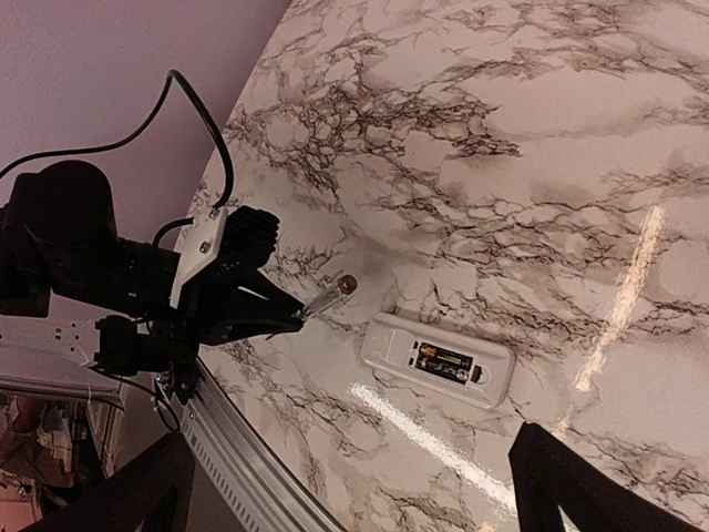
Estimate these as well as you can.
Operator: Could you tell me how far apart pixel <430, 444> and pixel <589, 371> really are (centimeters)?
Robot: 14.0 cm
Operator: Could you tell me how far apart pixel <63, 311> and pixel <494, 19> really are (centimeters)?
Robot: 84.3 cm
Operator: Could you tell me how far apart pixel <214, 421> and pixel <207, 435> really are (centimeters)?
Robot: 2.8 cm
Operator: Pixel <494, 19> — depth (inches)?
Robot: 13.0 in
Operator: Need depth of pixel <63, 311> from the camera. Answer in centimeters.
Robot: 60.6 cm
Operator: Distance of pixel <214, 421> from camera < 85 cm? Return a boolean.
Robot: True
